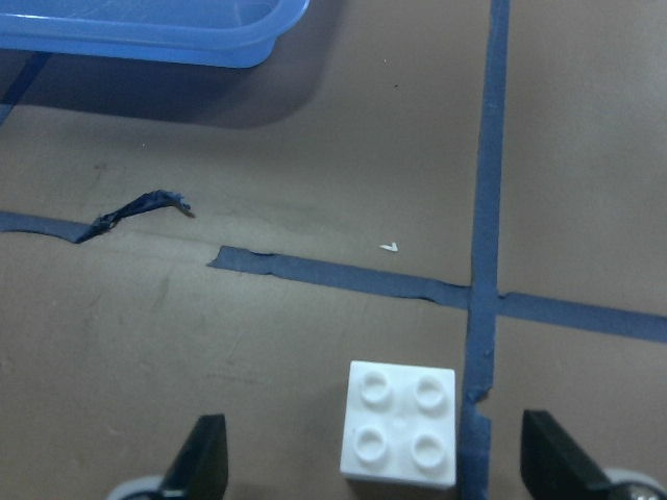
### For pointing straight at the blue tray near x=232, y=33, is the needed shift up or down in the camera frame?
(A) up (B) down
A

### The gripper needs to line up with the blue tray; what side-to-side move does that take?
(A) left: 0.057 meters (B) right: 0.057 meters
A

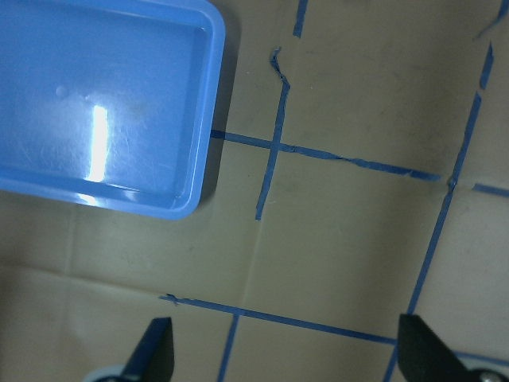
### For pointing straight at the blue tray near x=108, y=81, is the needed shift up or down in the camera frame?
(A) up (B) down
A

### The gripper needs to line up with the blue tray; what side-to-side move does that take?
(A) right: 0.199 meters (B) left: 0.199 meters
B

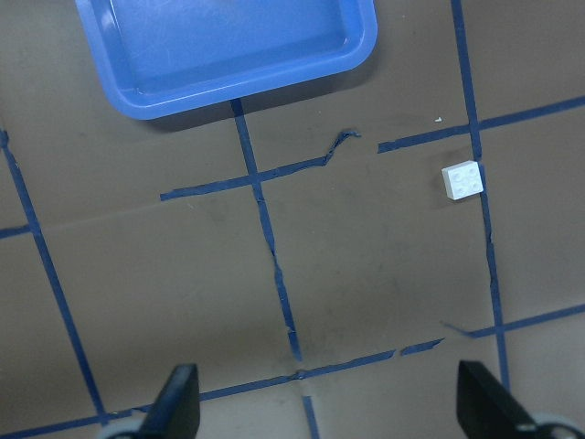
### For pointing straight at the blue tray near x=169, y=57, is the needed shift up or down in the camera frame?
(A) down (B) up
B

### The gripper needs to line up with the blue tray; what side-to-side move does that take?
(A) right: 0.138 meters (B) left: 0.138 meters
B

